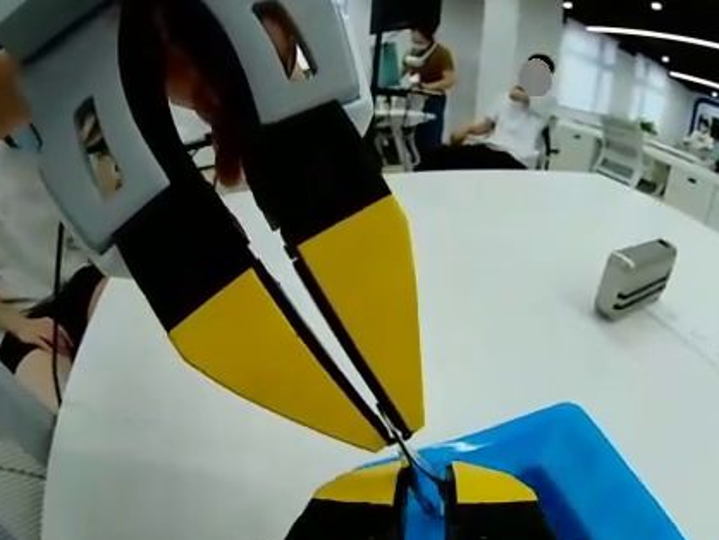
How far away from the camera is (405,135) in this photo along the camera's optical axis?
6.951 ft

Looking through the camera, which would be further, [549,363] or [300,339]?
[549,363]

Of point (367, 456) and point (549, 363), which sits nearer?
point (367, 456)

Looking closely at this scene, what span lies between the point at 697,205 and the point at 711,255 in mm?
2082

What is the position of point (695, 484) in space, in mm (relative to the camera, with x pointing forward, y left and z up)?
(132, -220, -148)

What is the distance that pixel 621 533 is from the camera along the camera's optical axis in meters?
0.099

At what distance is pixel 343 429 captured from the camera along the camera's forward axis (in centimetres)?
7.2

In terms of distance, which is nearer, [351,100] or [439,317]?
[351,100]

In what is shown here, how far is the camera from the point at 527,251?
432 millimetres

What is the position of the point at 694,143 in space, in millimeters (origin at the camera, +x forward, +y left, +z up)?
(2940, -4147, 1733)

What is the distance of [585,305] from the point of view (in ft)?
1.069

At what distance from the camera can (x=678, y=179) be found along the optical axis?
1.785 metres

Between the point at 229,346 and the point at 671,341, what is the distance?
0.395 m

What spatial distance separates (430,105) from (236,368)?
243.1 cm

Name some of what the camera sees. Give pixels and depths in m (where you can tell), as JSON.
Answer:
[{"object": "blue container", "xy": [608, 520], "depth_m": 0.109}, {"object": "thin dark tweezers", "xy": [411, 456]}]

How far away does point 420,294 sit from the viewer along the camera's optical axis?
35.2 cm

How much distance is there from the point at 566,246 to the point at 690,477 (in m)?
0.363

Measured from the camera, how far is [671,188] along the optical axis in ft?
6.095
